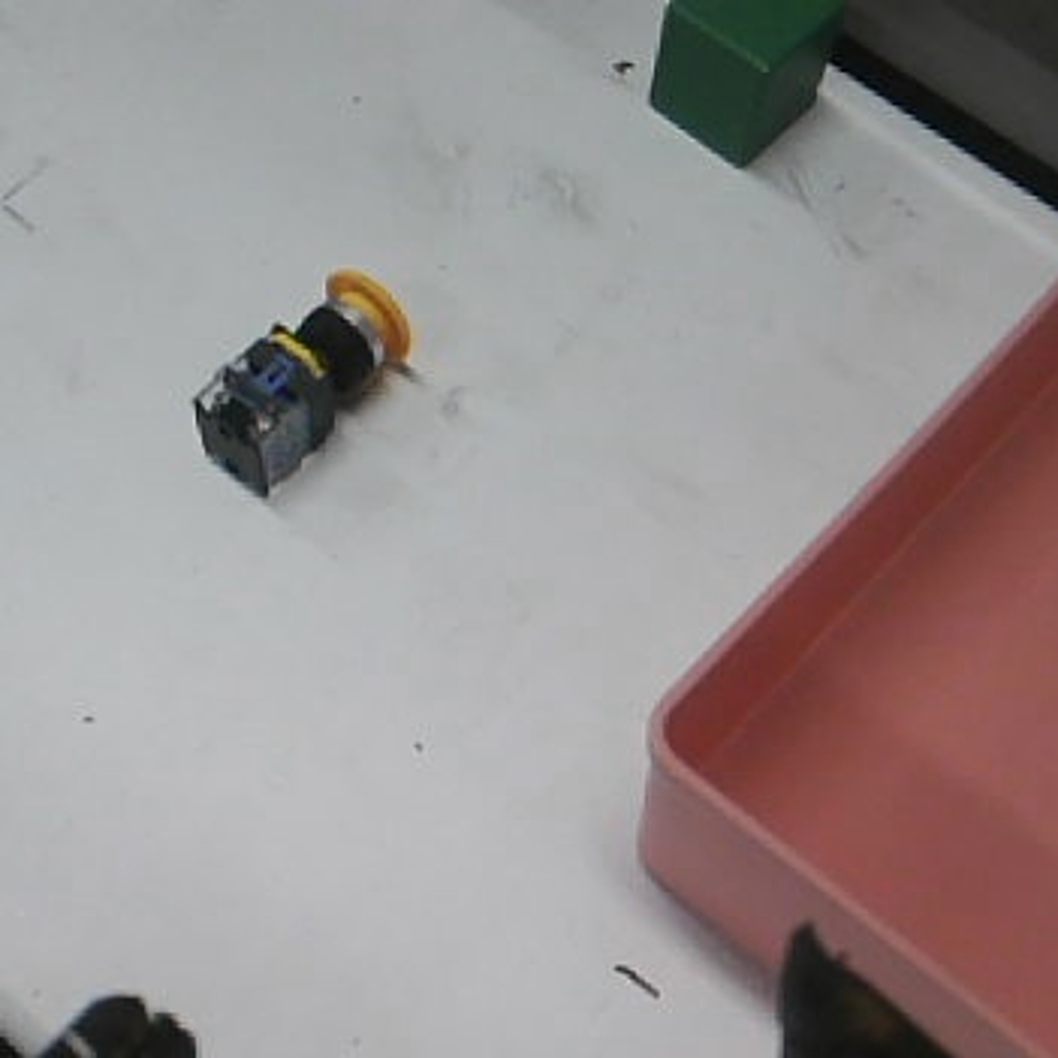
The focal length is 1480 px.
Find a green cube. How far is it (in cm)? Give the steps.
Position in the image: (736, 76)
Edge pixels: (652, 82), (818, 82)
Size in pixels = 818 − 652 = 166 px
True size ≈ 6.2 cm
Distance = focal length × true size ÷ size in pixels = 1480 × 6.2 ÷ 166 = 55.3 cm
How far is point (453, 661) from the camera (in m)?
0.493
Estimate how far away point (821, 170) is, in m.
0.574
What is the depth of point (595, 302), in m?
0.550
